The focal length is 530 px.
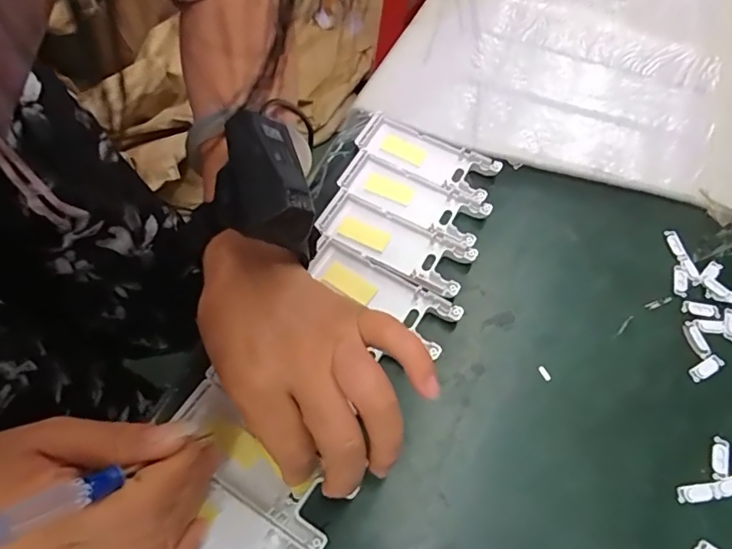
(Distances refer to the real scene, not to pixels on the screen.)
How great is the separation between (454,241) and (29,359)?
0.480m

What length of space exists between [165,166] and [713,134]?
95.2 cm

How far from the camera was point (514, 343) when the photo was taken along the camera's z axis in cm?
33.5

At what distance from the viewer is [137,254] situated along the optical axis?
624mm

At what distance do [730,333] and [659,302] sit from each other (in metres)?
0.046

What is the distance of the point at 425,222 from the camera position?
37.5 centimetres

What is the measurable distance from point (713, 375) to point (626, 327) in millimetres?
57

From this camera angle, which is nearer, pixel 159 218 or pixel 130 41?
pixel 159 218

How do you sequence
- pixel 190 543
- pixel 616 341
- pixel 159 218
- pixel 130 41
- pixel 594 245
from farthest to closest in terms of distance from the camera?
pixel 130 41 → pixel 159 218 → pixel 594 245 → pixel 616 341 → pixel 190 543

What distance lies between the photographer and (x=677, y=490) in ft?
0.945

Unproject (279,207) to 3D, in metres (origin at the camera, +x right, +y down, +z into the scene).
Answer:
(-0.039, -0.031, 0.242)

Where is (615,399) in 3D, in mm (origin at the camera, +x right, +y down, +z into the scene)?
(151, 74, 311)

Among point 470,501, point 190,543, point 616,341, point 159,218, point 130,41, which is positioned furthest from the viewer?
point 130,41

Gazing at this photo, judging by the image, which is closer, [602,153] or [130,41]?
[602,153]

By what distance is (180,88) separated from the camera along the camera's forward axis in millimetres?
1137

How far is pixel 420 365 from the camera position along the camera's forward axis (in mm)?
247

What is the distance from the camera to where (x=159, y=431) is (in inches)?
9.51

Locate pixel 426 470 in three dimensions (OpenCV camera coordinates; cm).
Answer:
(3.5, 11.1, 30.3)

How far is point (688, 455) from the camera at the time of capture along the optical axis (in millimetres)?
296

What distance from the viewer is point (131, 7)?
124.8 centimetres

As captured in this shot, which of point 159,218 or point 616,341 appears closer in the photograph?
point 616,341

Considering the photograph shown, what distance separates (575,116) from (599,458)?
0.820 ft

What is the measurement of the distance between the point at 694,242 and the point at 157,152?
963 millimetres
